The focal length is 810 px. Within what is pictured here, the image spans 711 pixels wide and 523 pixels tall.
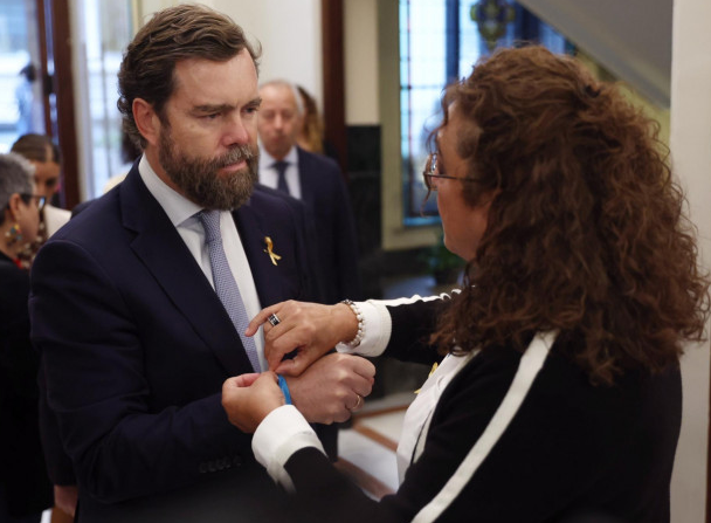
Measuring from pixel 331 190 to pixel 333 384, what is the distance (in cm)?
239

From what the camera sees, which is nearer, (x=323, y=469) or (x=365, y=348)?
(x=323, y=469)

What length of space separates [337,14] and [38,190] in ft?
6.43

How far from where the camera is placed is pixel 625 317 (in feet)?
3.63

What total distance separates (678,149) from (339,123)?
2.76 m

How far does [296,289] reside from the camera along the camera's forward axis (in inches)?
68.0

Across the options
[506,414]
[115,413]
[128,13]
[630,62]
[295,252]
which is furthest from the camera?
[128,13]

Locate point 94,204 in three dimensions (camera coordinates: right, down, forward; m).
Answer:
(-0.51, -0.11, 1.60)

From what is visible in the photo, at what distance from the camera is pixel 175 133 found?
1.58 metres

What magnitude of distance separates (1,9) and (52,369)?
4190 mm

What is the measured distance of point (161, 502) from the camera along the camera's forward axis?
56.4 inches

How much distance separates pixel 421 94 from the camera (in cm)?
783

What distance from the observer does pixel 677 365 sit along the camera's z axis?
1176 mm

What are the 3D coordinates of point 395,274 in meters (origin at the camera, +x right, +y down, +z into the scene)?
(0.38, 0.12, 7.66)

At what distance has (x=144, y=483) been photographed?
136cm

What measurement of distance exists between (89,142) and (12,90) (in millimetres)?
586

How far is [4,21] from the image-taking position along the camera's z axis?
4926 millimetres

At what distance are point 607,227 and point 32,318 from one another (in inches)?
38.8

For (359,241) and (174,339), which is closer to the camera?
(174,339)

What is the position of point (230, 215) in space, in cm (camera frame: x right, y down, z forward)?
(-26, -10, 170)

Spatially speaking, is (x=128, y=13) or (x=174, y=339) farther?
(x=128, y=13)

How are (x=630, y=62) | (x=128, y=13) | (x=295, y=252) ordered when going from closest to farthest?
(x=295, y=252) < (x=630, y=62) < (x=128, y=13)

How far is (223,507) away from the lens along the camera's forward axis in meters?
1.43
